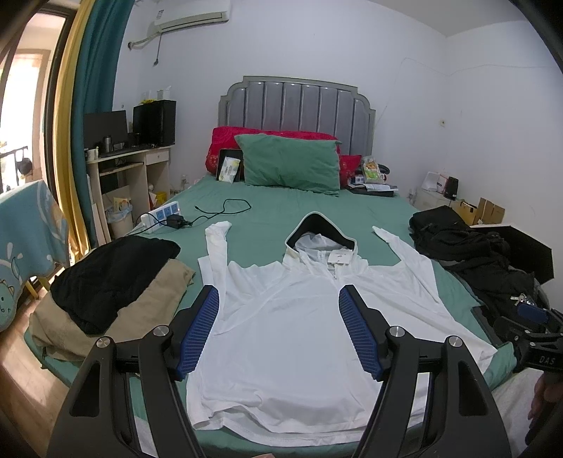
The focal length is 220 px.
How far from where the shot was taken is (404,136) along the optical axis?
185.5 cm

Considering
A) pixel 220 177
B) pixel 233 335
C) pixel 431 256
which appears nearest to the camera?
pixel 233 335

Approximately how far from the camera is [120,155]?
1.222m

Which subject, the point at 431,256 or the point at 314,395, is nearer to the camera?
the point at 314,395

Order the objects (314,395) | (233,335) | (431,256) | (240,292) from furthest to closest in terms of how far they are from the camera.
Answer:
(431,256)
(240,292)
(233,335)
(314,395)

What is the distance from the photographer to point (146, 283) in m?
0.368

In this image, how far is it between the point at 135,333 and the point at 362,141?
7.002 ft

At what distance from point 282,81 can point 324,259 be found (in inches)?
69.73

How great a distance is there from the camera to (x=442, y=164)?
194.5 centimetres

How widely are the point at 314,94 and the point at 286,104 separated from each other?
271 millimetres

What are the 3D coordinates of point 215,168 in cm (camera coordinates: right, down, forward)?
(-47.0, -45.9, 152.0)

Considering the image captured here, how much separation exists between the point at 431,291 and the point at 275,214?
69.4 centimetres

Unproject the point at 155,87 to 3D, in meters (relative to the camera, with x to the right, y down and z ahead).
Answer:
(-1.282, -1.481, 1.617)

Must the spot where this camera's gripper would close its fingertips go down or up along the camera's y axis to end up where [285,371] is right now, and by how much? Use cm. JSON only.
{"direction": "down", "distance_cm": 19.2}

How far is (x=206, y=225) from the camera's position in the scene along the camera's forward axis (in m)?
0.794

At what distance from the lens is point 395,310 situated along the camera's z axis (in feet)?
1.405

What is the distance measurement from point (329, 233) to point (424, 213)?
0.524m

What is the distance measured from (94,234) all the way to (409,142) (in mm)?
2990

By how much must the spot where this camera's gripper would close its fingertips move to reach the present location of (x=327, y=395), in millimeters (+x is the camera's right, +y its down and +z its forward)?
(73, 214, 122)

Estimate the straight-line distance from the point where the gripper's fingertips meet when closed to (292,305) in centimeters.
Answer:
34.0

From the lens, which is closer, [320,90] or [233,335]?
[233,335]

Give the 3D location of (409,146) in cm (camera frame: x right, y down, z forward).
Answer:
(140.1, -90.1, 189.7)

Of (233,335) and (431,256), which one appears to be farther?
(431,256)

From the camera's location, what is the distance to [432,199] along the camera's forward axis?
182.4 cm

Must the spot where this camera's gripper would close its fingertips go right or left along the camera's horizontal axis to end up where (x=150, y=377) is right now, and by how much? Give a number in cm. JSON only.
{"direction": "left", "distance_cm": 4.2}

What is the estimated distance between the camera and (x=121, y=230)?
139.4 cm

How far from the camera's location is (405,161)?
1968 mm
